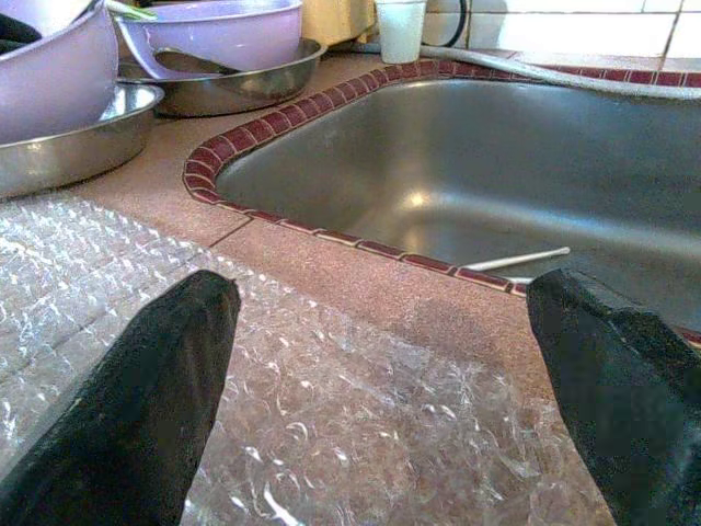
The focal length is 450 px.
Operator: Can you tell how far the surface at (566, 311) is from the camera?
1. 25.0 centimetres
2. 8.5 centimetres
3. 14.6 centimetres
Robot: 2
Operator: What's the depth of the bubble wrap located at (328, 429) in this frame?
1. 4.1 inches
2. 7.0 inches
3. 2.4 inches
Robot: 1
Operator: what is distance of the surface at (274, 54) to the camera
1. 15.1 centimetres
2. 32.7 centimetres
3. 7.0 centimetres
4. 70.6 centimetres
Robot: 2
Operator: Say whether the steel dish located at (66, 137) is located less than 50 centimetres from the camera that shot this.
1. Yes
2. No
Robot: 1
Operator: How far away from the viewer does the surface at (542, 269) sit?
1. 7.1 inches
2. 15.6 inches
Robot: 2
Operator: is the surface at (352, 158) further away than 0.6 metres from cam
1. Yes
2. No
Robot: 2
